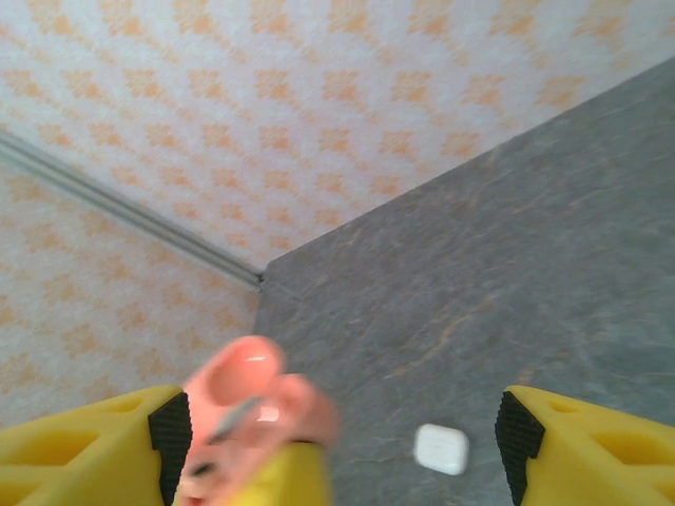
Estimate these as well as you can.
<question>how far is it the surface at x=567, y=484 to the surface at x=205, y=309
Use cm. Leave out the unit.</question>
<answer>88.1</answer>
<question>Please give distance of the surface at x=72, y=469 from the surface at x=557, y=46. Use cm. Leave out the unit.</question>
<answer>58.6</answer>
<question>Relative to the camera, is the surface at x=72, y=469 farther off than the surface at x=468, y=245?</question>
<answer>no</answer>
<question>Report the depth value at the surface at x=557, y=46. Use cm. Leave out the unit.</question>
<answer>48.5</answer>
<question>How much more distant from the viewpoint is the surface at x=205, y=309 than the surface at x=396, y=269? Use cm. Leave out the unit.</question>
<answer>23.9</answer>
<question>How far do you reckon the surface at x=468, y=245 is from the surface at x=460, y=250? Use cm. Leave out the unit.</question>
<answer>1.4</answer>
